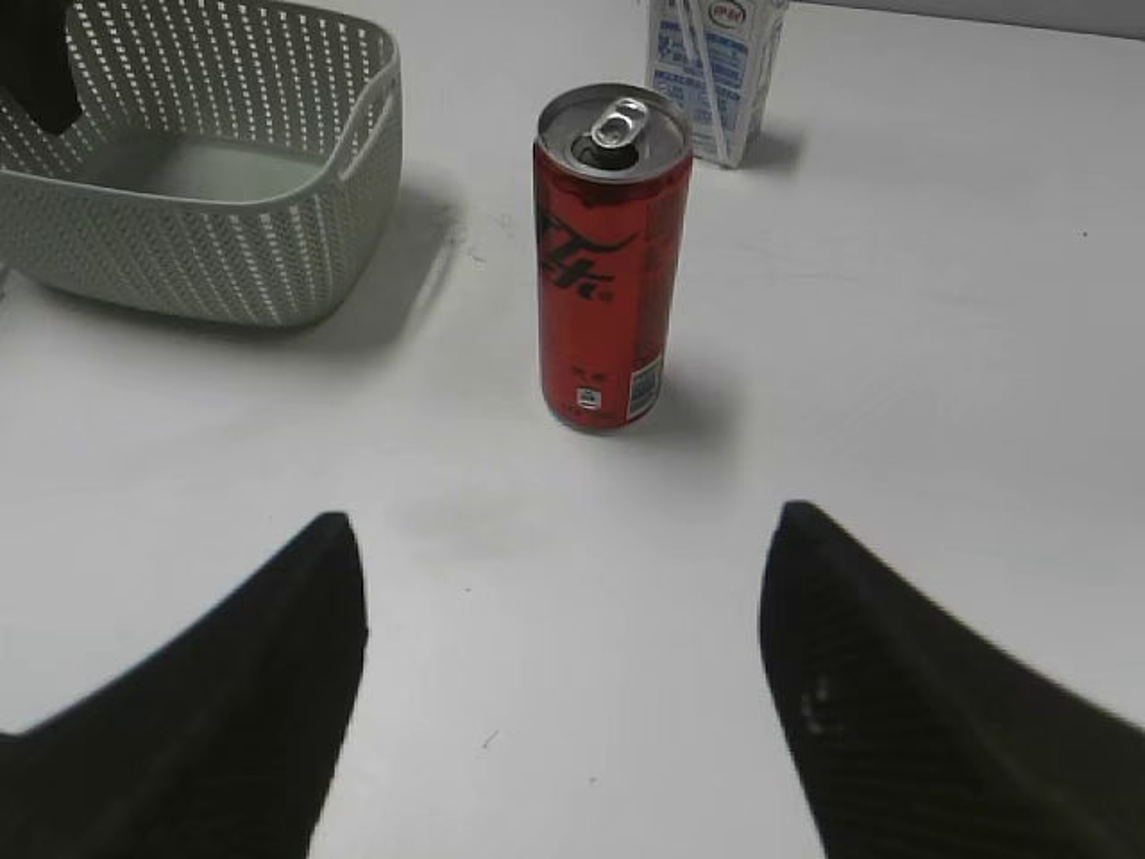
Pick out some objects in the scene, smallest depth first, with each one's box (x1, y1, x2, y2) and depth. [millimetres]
- red soda can: [533, 84, 692, 430], 292 mm
- white drink carton: [646, 0, 789, 166], 464 mm
- gray plastic basket: [0, 0, 403, 327], 508 mm

